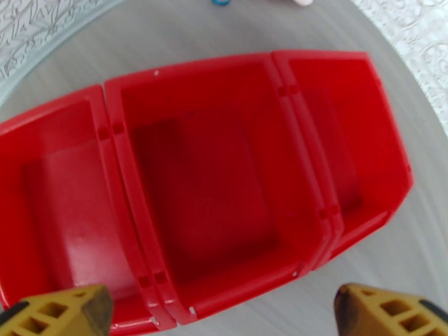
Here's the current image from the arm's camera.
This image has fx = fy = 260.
With respect to the fingers, the red tray located at (201, 185) is located on the left.
In the pointing direction, the distance still to close between the jaws and the red tray located at (201, 185) is 14.2cm.
